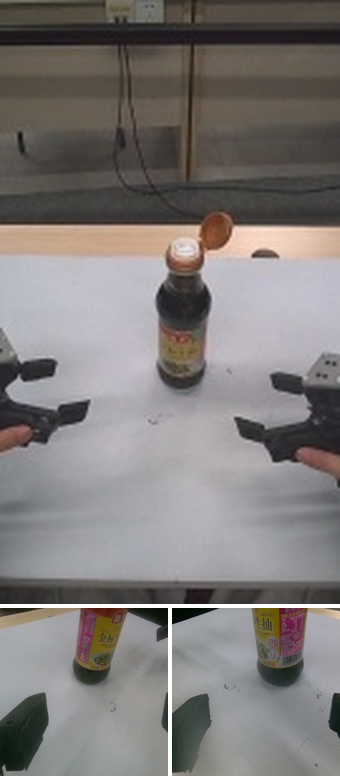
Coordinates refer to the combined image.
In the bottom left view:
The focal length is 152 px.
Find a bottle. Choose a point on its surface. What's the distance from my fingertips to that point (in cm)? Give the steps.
Where the fingertips would meet: pixel (104, 700), depth ≈ 11.2 cm
Bottle: pixel (96, 646), depth ≈ 20.8 cm
Forward = object depth - fingertip depth = 20.8 - 11.2 = 9.6 cm
Right of the fingertips ≈ -0.2 cm
Down from the fingertips ≈ -6.8 cm
Total distance = √(forward² + right² + down²) = √(9.6² + (-0.2)² + (-6.8)²) = 11.8 cm
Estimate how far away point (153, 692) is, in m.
0.281
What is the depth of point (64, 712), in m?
0.217
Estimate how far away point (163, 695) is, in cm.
28.1
